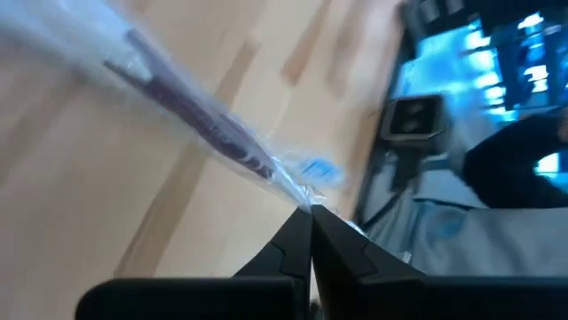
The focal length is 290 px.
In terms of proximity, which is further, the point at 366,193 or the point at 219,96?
the point at 366,193

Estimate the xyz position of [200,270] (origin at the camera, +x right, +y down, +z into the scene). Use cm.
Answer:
(-3.9, 5.0, 13.2)

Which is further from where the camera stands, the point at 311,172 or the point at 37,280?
the point at 311,172

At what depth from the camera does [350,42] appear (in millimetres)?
229

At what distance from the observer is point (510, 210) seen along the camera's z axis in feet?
2.171

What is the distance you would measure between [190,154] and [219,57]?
0.168ft

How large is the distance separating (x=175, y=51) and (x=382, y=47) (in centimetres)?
20.8

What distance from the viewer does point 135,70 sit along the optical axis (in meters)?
0.114

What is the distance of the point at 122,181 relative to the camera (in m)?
0.110

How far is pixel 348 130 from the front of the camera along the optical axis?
0.732 ft

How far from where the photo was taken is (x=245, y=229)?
15.1 cm

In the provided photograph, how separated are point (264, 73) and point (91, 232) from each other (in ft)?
0.372

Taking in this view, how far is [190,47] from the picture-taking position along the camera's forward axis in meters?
0.132

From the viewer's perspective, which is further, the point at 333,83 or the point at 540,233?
the point at 540,233

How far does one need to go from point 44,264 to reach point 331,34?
20.7 cm

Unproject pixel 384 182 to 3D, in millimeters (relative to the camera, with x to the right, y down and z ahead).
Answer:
(83, 17, 242)

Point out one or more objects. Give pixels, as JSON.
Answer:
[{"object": "clear wrapper", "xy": [192, 116]}]

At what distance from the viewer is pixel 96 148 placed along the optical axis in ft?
0.342
